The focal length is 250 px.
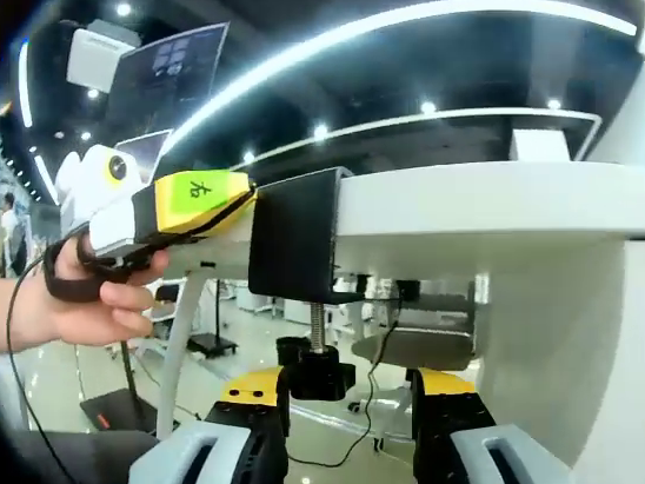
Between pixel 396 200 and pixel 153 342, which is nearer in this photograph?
pixel 396 200

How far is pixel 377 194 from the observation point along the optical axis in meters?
0.084

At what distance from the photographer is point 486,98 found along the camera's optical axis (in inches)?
87.24

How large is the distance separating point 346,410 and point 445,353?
602mm

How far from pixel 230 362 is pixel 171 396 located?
3.582ft

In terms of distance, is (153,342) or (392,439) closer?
(392,439)

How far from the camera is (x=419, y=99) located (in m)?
2.612

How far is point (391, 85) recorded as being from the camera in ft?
8.205

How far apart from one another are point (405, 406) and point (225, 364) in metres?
1.234

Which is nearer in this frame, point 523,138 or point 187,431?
point 187,431

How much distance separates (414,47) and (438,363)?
9.078 ft

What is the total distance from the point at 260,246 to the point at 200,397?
135.8 cm

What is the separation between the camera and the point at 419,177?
0.077 metres

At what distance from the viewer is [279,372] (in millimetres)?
95

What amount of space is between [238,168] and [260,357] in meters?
3.760

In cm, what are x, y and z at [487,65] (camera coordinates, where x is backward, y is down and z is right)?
(-174.2, -198.9, 170.7)

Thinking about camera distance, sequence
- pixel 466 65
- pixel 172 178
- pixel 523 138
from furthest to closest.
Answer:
1. pixel 523 138
2. pixel 466 65
3. pixel 172 178

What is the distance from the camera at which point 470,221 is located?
66 mm

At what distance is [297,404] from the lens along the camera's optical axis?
109.6cm

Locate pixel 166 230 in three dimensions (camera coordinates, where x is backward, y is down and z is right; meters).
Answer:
(-0.098, -0.006, -0.072)

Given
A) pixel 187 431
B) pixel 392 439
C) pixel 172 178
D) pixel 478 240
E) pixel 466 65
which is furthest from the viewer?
pixel 466 65

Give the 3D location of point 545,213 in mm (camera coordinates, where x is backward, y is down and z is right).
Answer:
(-53, -10, 67)

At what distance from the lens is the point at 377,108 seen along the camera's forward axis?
294.9 centimetres
